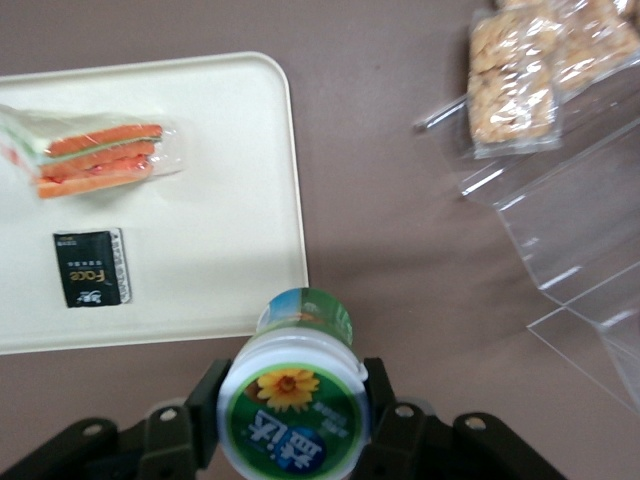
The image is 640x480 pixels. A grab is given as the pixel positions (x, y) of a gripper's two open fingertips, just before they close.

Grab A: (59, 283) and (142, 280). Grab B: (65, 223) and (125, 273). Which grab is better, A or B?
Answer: A

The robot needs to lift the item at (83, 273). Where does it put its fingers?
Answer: [[55, 262], [138, 251]]

